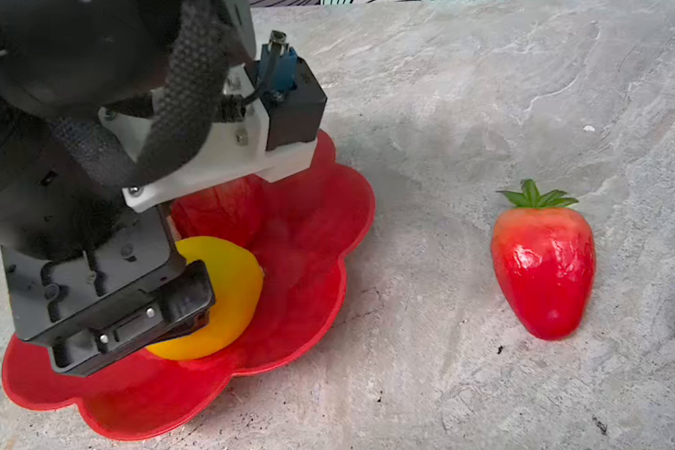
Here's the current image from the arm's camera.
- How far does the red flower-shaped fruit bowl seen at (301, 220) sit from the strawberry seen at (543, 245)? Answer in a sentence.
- The estimated distance from the red flower-shaped fruit bowl seen at (301, 220) to the strawberry seen at (543, 245) is 18.0 centimetres.
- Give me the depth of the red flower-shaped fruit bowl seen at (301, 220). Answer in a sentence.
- The distance between the lens and the red flower-shaped fruit bowl seen at (301, 220) is 36.0 centimetres.
